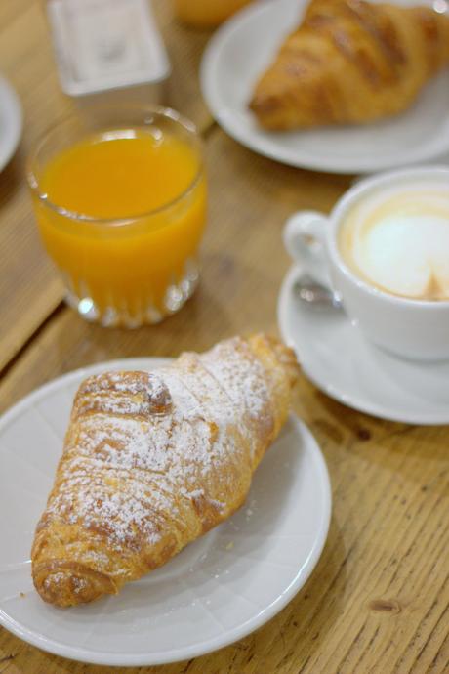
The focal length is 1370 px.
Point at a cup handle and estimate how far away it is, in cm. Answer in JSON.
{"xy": [308, 243], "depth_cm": 63.9}
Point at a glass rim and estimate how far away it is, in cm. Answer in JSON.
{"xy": [122, 219], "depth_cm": 59.7}
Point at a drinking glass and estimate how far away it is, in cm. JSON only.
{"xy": [121, 240], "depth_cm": 60.7}
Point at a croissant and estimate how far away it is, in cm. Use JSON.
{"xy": [156, 464], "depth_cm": 51.9}
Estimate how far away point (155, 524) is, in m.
0.51
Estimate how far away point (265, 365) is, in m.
0.57
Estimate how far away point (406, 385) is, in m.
0.60
